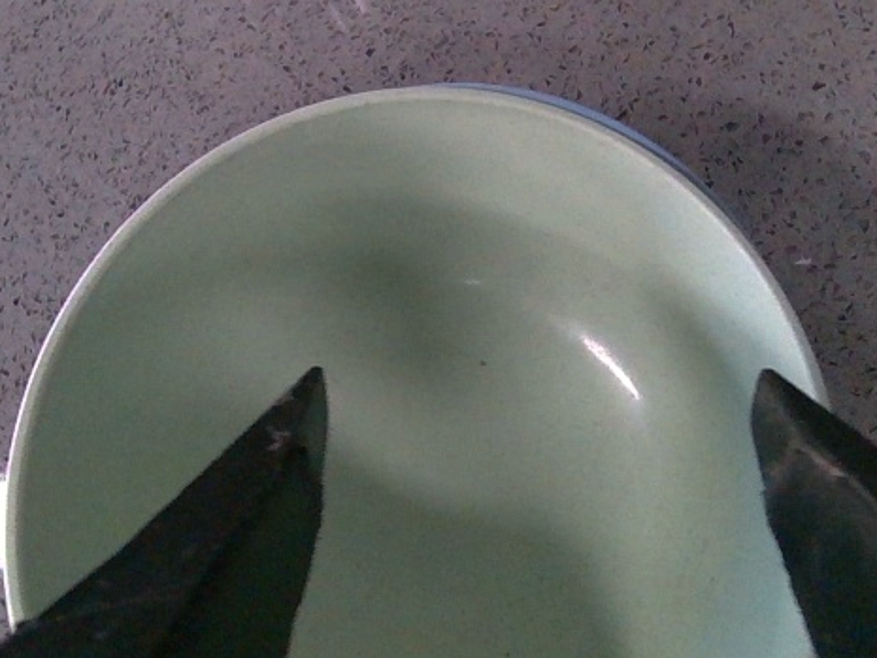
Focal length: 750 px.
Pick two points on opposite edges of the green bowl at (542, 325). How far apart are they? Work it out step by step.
Physical size ≈ 12.9 cm
Edge pixels: (33, 375), (817, 375)
Apparent size = 817 − 33 = 784 px
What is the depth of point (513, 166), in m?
0.16
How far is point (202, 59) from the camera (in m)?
0.25
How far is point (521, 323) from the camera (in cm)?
19.7
